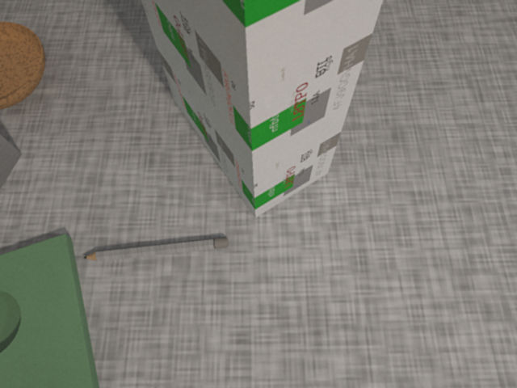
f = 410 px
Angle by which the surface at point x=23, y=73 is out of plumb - 90 degrees
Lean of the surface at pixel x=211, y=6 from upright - 0 degrees
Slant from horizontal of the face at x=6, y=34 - 62 degrees
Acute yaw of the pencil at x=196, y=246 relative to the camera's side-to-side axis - 6 degrees
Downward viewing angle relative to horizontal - 66 degrees
